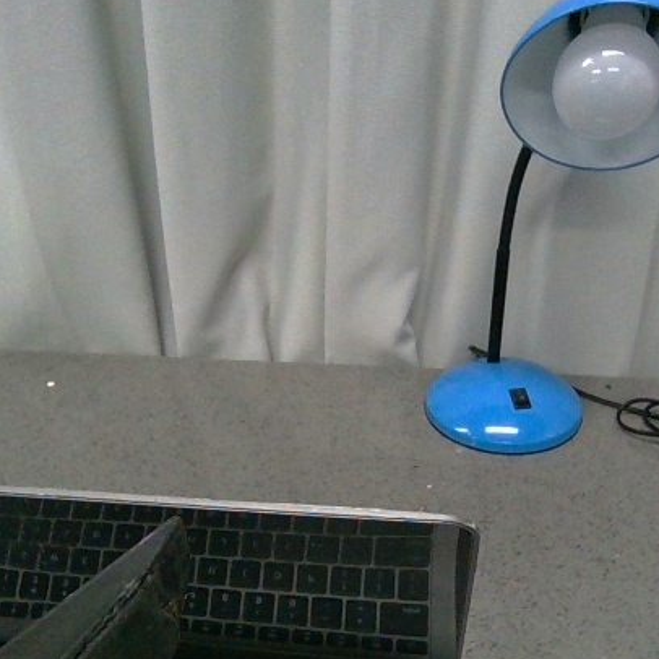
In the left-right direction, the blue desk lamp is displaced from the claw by 11.1cm to the right.
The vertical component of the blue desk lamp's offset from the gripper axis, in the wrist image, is 4.1cm up.
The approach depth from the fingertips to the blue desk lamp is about 31.2cm.
